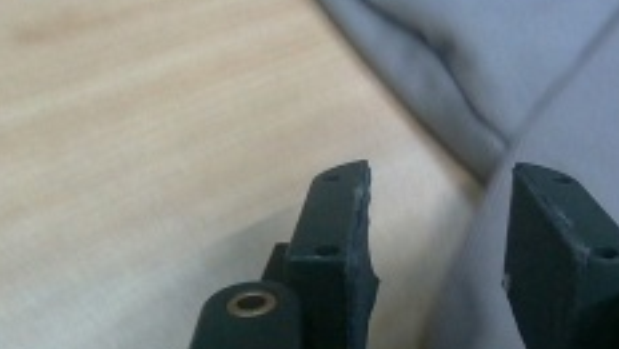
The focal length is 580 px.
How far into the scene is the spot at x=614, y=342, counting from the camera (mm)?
69 mm.
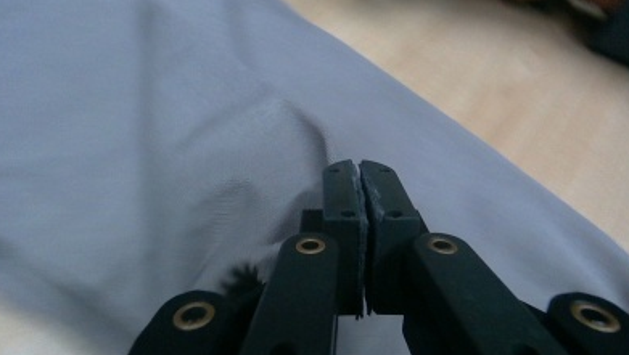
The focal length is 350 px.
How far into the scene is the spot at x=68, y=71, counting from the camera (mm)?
176 mm.
